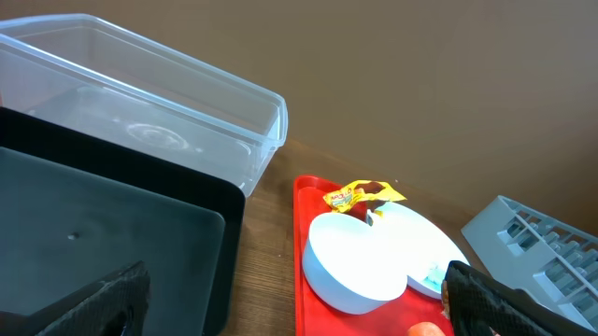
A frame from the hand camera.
Q: Position of the yellow wrapper w.r.t. the fingertips, camera axes x right, y up, z backward, in cm.
A: [9.1, 0.3, -34.1]
